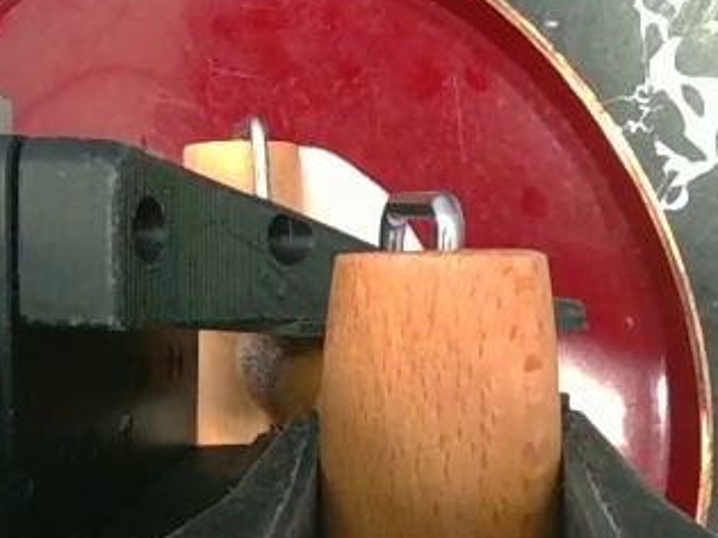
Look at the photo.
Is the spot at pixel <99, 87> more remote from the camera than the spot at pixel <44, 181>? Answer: yes
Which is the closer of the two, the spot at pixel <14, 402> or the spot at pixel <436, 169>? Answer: the spot at pixel <14, 402>
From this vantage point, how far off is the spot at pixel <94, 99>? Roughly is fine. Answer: about 31 cm
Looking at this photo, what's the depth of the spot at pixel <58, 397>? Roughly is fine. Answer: about 13 cm
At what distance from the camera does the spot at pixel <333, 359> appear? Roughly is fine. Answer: about 13 cm
